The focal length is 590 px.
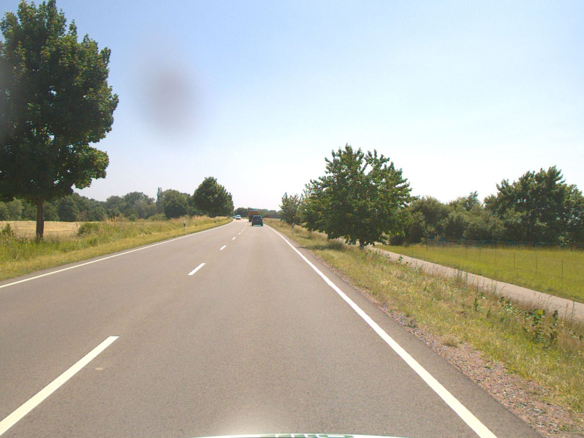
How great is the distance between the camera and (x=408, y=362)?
21.5 ft

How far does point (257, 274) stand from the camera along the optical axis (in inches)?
609

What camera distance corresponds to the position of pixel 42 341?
7.06 metres

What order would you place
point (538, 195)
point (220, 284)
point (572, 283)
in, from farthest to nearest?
point (538, 195)
point (572, 283)
point (220, 284)

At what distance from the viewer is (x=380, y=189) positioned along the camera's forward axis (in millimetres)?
30304

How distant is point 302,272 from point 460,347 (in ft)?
31.1

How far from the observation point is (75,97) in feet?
74.2

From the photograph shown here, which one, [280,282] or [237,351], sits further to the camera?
[280,282]

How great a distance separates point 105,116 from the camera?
2311 cm

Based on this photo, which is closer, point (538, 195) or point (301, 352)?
point (301, 352)

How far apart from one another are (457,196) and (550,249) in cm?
1363

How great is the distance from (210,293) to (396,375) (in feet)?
21.0

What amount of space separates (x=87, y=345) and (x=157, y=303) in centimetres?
339

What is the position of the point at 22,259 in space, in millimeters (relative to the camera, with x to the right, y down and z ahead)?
(-8684, 1241, 18781)

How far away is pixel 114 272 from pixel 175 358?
9721 mm

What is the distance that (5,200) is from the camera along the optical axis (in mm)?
22038

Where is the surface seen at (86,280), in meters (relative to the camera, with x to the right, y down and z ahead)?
(-4.78, 1.36, 13.62)

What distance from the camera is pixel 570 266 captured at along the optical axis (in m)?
36.7

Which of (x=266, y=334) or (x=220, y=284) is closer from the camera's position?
(x=266, y=334)

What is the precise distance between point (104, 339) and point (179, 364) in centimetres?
151

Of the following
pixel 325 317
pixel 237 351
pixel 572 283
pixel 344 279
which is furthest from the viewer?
pixel 572 283

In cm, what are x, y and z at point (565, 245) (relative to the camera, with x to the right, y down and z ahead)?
(2563, 239, 5596)

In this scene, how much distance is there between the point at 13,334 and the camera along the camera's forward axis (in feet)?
24.2
